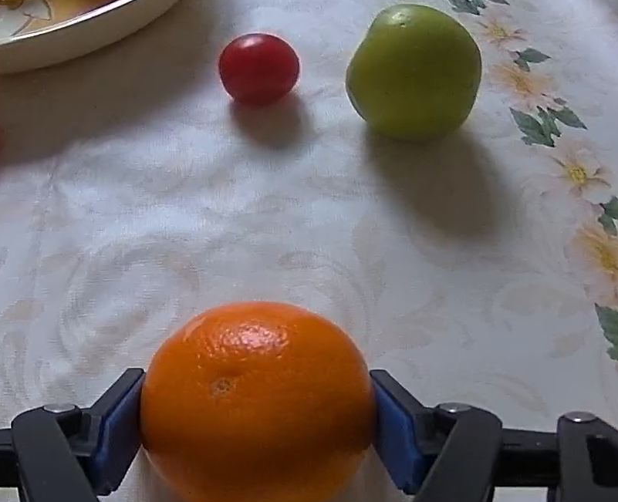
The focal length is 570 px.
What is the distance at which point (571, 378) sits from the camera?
0.168 meters

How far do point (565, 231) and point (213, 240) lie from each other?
0.128 meters

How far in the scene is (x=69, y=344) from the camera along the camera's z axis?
16.7 cm

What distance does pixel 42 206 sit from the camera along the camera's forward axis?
7.73 inches

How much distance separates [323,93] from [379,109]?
0.040m

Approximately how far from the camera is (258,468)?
10.4 centimetres

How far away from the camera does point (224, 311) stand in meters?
0.121

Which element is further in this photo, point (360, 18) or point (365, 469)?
point (360, 18)

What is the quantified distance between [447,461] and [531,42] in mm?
248

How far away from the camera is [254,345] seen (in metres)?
0.112

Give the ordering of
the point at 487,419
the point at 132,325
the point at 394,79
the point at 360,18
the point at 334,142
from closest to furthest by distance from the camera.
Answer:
the point at 487,419 → the point at 132,325 → the point at 394,79 → the point at 334,142 → the point at 360,18

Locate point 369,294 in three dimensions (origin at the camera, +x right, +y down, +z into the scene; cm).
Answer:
(1.9, 1.4, 18.3)

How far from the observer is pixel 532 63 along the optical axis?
0.255 m

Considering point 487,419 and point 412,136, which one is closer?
point 487,419

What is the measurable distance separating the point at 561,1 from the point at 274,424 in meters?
0.290

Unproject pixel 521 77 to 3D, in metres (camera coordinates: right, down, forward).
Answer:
(0.101, -0.080, 0.248)

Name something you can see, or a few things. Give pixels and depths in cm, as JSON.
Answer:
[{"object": "cream bowl", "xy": [122, 10], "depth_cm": 21.8}, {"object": "green apple", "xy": [413, 70], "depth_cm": 19.0}, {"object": "orange", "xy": [257, 411], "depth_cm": 10.5}]

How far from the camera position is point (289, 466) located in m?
0.106
